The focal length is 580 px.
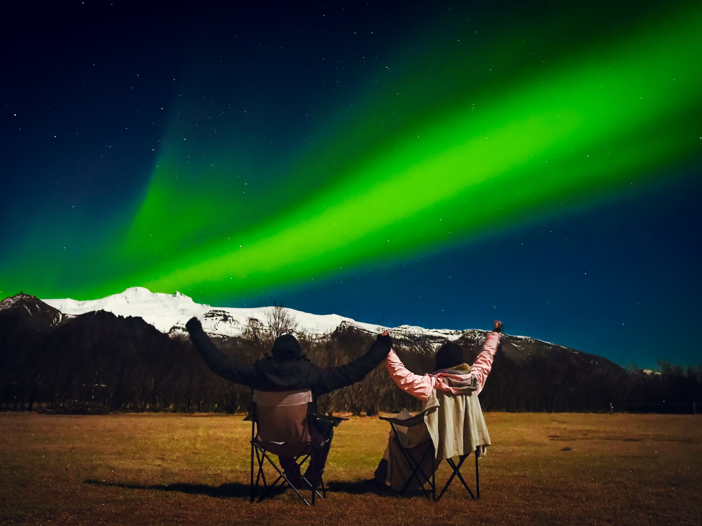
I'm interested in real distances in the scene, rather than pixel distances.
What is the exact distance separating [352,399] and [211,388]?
16045mm

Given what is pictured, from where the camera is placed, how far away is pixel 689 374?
260 feet

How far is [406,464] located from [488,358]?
156cm

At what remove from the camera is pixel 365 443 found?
1575 centimetres

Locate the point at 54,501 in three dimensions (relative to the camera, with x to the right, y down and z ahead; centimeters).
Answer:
(-301, 244, 590)

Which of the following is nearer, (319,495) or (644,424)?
(319,495)

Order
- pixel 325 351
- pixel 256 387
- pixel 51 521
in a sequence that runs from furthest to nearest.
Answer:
pixel 325 351
pixel 256 387
pixel 51 521

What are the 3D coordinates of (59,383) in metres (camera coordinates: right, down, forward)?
(-24.96, 10.36, 49.58)

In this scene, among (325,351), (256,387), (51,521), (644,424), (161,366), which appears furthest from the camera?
(161,366)

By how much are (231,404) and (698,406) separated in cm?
5323

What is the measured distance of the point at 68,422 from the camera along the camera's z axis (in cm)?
2506

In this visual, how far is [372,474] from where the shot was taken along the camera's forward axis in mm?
8772

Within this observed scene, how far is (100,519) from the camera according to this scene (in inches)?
201

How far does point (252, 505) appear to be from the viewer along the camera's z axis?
5.87m

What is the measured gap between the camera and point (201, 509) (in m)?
5.64

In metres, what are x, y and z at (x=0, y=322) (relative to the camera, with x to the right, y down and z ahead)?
(-37.91, 6.53, 62.58)

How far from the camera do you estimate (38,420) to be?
87.7 ft

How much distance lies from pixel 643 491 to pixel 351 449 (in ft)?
25.0

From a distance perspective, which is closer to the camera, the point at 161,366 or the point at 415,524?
the point at 415,524

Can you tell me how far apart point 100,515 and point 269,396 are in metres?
1.84

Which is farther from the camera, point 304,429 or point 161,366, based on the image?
point 161,366

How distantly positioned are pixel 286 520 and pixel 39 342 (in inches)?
2407

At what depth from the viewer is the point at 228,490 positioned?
6.92m
